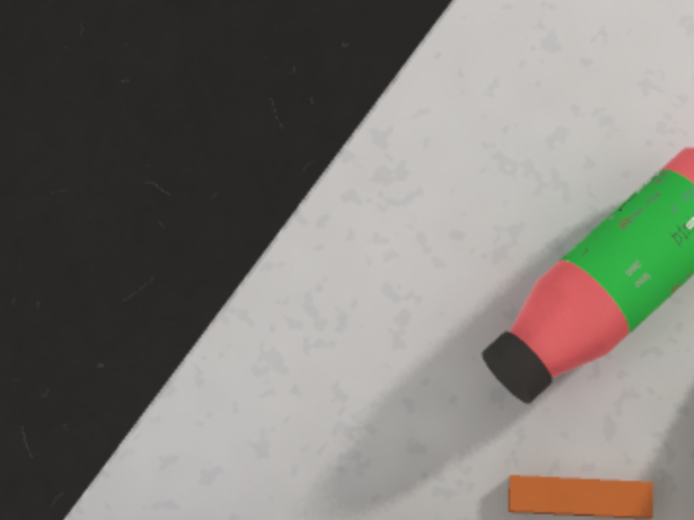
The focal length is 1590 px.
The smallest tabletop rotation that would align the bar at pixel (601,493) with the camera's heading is 90°.
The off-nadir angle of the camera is 16°.
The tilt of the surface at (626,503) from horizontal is 0°.
